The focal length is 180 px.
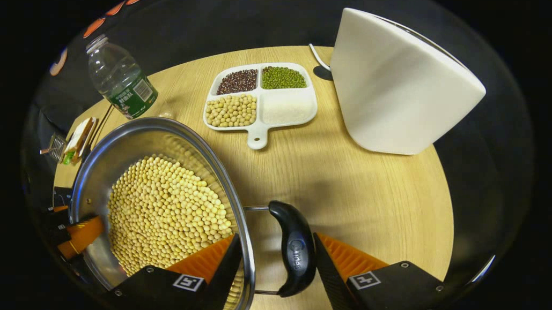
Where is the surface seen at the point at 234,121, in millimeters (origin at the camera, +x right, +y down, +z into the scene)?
(-48, -45, 194)

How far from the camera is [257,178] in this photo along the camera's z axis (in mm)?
176

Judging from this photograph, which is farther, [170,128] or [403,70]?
[170,128]

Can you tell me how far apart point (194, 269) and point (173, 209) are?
0.337 feet

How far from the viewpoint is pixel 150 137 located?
0.482ft

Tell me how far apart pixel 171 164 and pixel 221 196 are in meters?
0.08

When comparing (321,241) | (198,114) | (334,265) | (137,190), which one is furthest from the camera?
(198,114)

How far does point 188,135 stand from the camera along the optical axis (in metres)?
0.12

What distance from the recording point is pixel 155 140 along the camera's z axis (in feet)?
0.50

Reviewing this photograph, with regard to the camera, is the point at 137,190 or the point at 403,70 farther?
the point at 137,190

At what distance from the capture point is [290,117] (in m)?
0.20

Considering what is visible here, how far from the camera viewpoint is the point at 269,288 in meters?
0.12

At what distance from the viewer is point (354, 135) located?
0.17 meters

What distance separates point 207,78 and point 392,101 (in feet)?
0.97

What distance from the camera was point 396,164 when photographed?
0.18m

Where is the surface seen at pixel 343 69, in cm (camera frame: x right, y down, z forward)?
(8.8, -12.8, 18.5)

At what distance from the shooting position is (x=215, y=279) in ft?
0.22

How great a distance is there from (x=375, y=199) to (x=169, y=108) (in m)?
0.30

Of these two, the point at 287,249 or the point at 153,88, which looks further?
the point at 153,88

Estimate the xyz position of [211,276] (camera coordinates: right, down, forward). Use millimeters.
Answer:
(-37, 77, 68)

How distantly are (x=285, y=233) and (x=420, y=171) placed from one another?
0.20m

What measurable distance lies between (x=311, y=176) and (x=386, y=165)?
9.8 centimetres

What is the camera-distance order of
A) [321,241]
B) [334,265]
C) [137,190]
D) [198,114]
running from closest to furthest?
[334,265] → [321,241] → [137,190] → [198,114]
